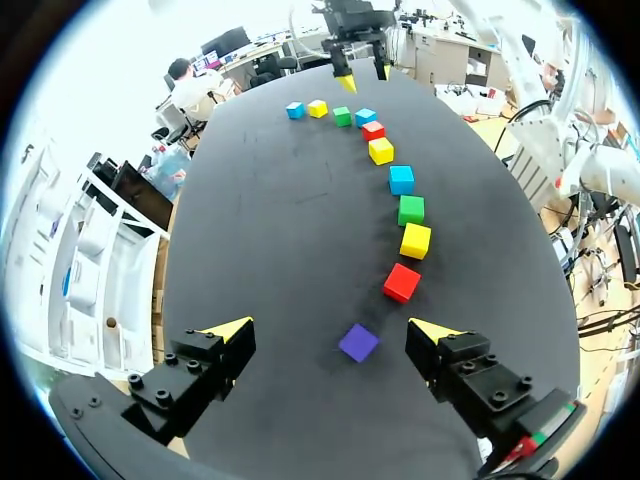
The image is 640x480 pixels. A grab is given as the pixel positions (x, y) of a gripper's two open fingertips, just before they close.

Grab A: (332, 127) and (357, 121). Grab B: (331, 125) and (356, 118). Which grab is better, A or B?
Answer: B

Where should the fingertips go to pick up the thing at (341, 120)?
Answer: [[330, 123], [354, 117]]

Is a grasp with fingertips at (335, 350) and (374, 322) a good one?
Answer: Yes

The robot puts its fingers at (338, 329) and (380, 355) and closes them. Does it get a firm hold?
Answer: Yes

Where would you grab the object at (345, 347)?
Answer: [[341, 328], [378, 356]]

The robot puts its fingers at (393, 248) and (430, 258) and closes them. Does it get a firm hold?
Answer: Yes

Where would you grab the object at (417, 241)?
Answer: [[394, 239], [433, 251]]

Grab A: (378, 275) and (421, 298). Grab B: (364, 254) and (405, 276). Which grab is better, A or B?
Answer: A

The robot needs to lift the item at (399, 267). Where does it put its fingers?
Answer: [[380, 275], [419, 296]]

